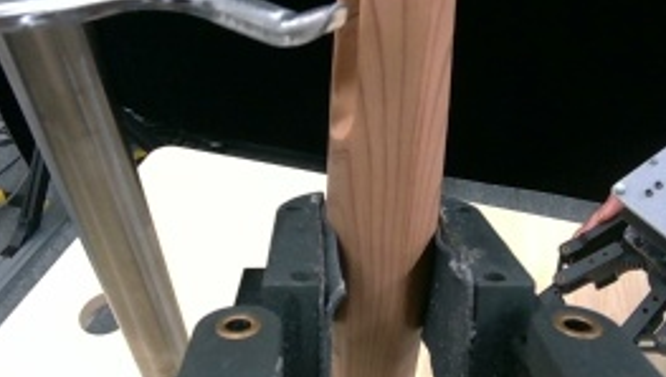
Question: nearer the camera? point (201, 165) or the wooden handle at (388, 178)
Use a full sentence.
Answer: Comparing how far point (201, 165) and the wooden handle at (388, 178) are from the camera, the nearer is the wooden handle at (388, 178).

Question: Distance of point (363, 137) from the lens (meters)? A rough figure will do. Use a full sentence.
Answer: Looking through the camera, point (363, 137) is about 0.08 meters away.

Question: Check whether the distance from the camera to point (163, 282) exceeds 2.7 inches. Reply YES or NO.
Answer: YES

